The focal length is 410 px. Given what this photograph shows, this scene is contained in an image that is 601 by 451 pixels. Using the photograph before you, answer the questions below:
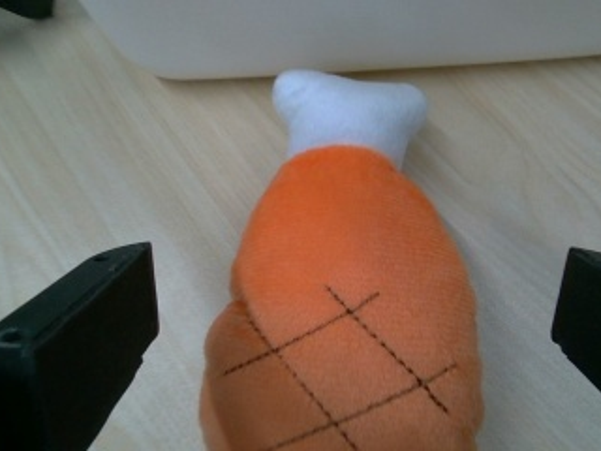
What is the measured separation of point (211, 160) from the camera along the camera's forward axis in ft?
0.570

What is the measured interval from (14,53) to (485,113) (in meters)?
0.225

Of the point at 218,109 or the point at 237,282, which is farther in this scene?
the point at 218,109

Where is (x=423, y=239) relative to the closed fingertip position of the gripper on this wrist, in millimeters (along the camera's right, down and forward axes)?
(20, -3, -5)

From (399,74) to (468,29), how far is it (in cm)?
3.6

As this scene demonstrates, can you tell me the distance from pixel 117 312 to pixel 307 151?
0.073 metres

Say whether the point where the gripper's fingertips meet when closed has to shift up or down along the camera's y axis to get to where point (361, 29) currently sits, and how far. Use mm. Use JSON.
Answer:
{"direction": "up", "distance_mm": 78}

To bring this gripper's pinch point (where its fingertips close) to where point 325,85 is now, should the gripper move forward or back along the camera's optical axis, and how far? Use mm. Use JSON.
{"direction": "forward", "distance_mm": 22}

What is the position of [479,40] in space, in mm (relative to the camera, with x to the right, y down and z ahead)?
(68, -70, 152)

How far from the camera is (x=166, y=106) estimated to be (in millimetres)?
185

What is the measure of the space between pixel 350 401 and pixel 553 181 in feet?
0.399

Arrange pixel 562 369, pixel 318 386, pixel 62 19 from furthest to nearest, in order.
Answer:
pixel 62 19 → pixel 562 369 → pixel 318 386

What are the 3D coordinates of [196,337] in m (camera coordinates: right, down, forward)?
(-0.038, 0.041, 0.150)

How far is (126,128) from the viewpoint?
0.602ft

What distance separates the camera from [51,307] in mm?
64

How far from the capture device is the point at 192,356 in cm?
14.8

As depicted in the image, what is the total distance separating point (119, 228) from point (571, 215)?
17.7cm

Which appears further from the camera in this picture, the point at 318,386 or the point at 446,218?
the point at 446,218

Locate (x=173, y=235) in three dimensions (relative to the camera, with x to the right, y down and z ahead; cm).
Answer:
(-5.0, 0.4, 16.4)

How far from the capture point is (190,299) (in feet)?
0.508

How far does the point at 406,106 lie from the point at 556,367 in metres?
0.101

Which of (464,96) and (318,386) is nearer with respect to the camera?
(318,386)

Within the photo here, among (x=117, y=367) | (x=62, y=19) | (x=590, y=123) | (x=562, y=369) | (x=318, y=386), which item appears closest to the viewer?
(x=117, y=367)

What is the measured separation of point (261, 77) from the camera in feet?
0.608

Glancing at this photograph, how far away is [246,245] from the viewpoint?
0.115 meters

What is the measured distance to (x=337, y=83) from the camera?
136mm

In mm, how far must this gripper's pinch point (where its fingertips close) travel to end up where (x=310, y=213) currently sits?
14
